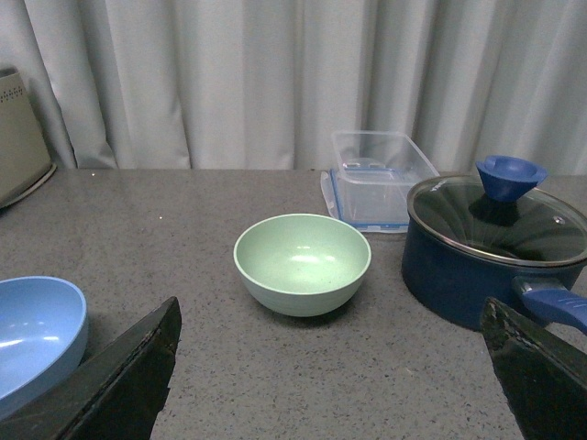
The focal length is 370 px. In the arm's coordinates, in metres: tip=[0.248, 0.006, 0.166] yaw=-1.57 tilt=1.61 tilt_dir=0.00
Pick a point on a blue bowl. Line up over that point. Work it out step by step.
Blue bowl: at (43, 311)
Where the gripper would land: below the image
Error right in the image ≈ -0.245 m
Error up in the image ≈ 0.182 m
Image right, in the arm's axes = (cos(yaw), sin(yaw)) = (cos(-1.57), sin(-1.57)) = (0.001, -1.000)
Image up, in the arm's axes = (-sin(yaw), cos(yaw)) = (1.000, 0.001)
Move = error right × image right + error up × image up = -0.245 × (0.001, -1.000) + 0.182 × (1.000, 0.001) = (0.182, 0.245) m
Goal = tip + move = (0.248, 0.006) + (0.182, 0.245) = (0.430, 0.251) m
Length of the move = √(0.182² + 0.245²) = 0.305 m
Lined up before the move (within 0.02 m)? 0.305 ≥ 0.02, so no
